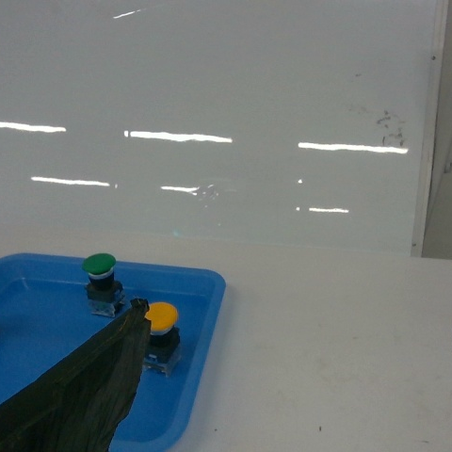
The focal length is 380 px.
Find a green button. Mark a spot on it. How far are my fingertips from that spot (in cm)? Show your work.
Where the fingertips would meet: pixel (298, 320), depth ≈ 10.1 cm
Green button: pixel (101, 263), depth ≈ 44.9 cm
Forward = object depth − fingertip depth = 44.9 − 10.1 = 34.8 cm
Right of the fingertips ≈ -20.3 cm
Down from the fingertips ≈ 1.1 cm
Distance = √(forward² + right² + down²) = √(34.8² + (-20.3)² + 1.1²) = 40.3 cm
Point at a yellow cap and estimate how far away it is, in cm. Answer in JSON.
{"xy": [163, 314], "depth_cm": 38.0}
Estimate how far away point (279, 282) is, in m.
0.563
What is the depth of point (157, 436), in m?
0.349
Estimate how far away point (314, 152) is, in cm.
64.7
